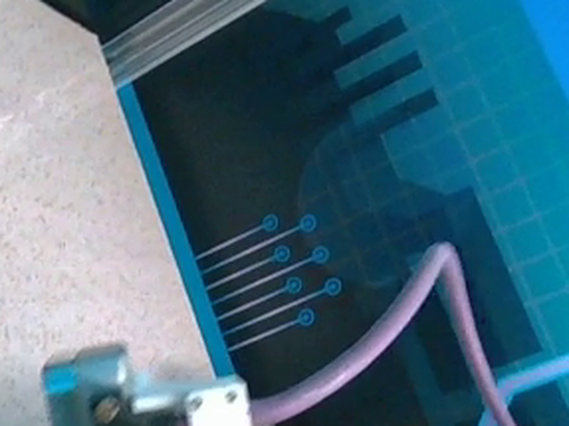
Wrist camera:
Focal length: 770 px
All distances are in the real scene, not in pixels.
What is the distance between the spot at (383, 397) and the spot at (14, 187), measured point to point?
The distance is about 16.1 inches.
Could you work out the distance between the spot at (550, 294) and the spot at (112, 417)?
Roughly 24.2 inches in a straight line.
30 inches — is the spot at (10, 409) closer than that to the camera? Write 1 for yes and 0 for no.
1
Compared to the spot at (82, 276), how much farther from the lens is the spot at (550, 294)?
About 4.4 inches further away.
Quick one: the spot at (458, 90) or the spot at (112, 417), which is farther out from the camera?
That would be the spot at (458, 90).
